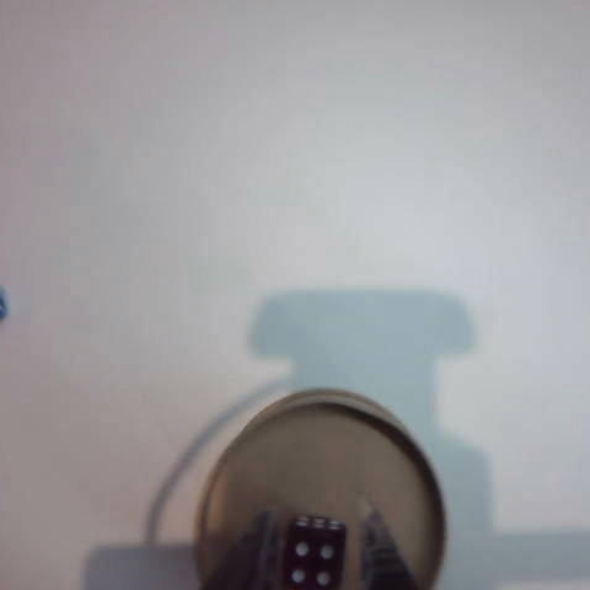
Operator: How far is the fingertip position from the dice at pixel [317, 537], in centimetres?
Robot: approximately 2.0 centimetres
